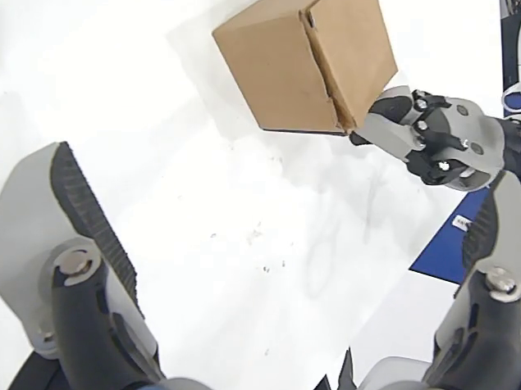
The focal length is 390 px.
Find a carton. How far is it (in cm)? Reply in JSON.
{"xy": [306, 63], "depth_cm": 23.3}
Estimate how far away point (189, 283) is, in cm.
27.1
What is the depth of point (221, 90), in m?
0.277
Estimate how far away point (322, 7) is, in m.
0.219
